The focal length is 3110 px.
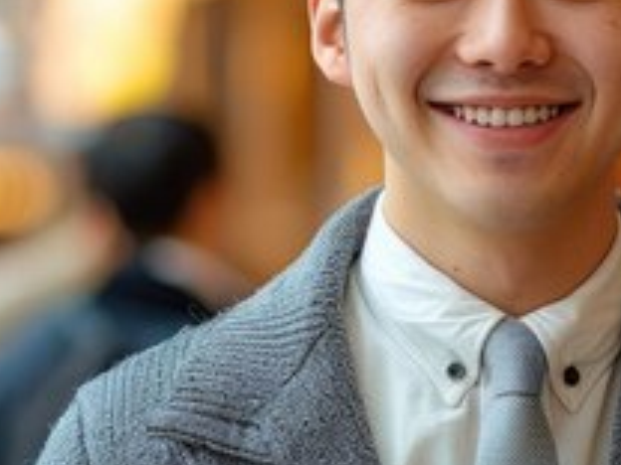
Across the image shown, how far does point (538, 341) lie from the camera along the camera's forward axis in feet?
6.10

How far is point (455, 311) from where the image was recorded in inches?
73.8

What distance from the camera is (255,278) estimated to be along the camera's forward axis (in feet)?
41.4

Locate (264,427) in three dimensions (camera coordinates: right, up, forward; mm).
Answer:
(-27, -116, 1847)

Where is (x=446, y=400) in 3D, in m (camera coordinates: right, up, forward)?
(0.08, -0.10, 1.87)

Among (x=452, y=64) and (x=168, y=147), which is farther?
(x=168, y=147)

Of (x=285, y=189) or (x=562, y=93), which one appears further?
(x=285, y=189)

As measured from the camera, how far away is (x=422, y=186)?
1891 millimetres

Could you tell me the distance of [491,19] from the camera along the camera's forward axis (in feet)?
5.94

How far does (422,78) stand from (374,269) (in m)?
0.15

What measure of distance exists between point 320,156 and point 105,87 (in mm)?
1439

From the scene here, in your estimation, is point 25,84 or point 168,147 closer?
point 168,147

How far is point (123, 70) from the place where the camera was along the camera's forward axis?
47.3 ft

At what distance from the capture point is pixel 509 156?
182 cm

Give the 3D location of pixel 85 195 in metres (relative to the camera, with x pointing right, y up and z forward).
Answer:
(-0.39, 0.07, 5.45)

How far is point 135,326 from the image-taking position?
4.97 m

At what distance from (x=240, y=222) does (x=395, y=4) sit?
1791 centimetres

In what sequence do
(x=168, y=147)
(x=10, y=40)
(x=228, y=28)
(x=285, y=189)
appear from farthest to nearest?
(x=10, y=40)
(x=228, y=28)
(x=285, y=189)
(x=168, y=147)

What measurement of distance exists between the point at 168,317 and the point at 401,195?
304 centimetres

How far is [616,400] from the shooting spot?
1.88 metres

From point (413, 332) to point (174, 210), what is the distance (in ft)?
10.8

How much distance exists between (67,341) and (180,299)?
195mm

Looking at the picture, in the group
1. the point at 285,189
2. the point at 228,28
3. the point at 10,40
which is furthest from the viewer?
the point at 10,40
